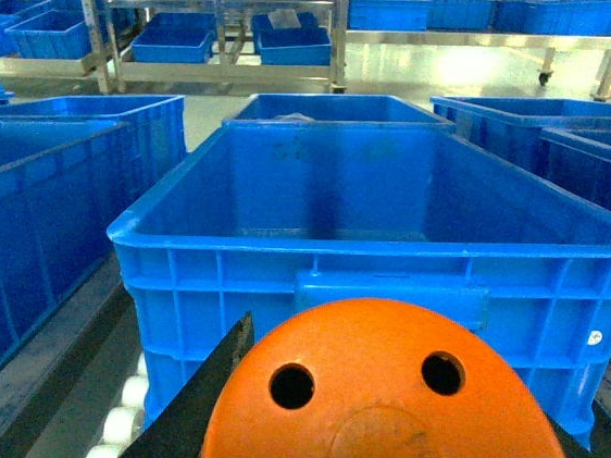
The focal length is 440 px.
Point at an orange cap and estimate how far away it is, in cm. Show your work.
Pixel: (381, 409)
Edges: (221, 391), (530, 391)
Size in pixels = 530 − 221 = 309 px
Actual size ≈ 4.8 cm
Distance = focal length × actual size / size in pixels = 440 × 4.8 / 309 = 6.8 cm
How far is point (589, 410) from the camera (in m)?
0.289
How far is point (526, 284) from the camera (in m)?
0.246
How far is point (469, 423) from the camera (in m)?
0.063
